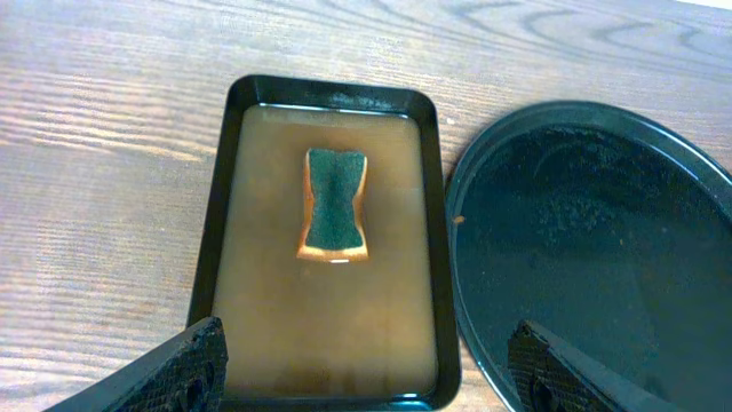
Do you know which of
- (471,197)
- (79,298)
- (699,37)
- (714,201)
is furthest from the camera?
(699,37)

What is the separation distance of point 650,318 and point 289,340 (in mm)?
317

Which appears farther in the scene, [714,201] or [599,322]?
[714,201]

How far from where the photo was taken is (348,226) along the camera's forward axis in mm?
295

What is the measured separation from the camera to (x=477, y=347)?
11.41 inches

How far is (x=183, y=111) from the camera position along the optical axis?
0.348 m

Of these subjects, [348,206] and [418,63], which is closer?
[348,206]

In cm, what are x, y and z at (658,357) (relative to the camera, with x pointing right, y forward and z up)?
(24.9, 31.7, -13.0)

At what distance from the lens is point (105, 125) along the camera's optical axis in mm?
330

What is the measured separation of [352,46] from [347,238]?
0.783 ft

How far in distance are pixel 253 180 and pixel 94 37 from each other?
0.231 meters

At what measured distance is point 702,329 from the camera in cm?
33.4

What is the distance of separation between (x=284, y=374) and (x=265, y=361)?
17 mm

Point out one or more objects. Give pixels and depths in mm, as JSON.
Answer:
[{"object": "green-faced sponge", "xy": [333, 203], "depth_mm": 301}, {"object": "rectangular brown tray", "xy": [332, 332], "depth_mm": 287}]

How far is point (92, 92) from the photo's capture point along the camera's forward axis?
0.342 meters

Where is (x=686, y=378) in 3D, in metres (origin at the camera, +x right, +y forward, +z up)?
(0.270, 0.314, -0.146)

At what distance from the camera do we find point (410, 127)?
0.373 m

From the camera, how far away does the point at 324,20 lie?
42.4cm
